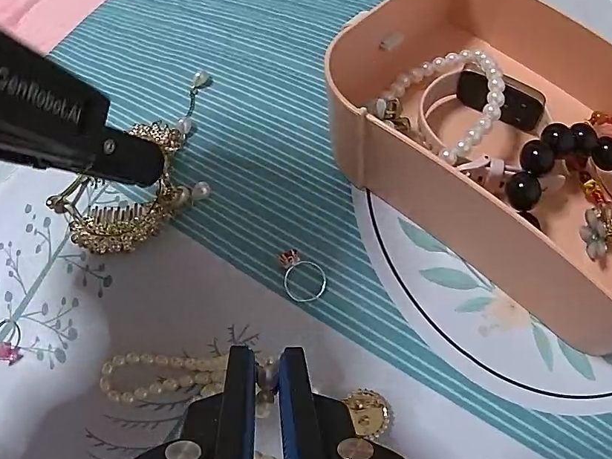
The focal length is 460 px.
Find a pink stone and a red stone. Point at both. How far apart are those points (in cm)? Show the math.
Pink stone: pixel (7, 342), depth ≈ 19.4 cm
Red stone: pixel (302, 273), depth ≈ 18.4 cm
Difference across the image ≈ 14.5 cm
Depth difference = 19.4 - 18.4 = 1.0 cm
Distance = √(difference across the image² + depth difference²) = √(14.5² + 1.0²) = 14.5 cm
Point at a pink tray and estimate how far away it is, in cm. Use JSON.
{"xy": [440, 218], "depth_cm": 16.6}
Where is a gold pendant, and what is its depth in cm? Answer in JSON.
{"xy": [365, 411], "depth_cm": 15.4}
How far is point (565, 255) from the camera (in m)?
0.120
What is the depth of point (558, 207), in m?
0.172
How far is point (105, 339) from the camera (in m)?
0.186
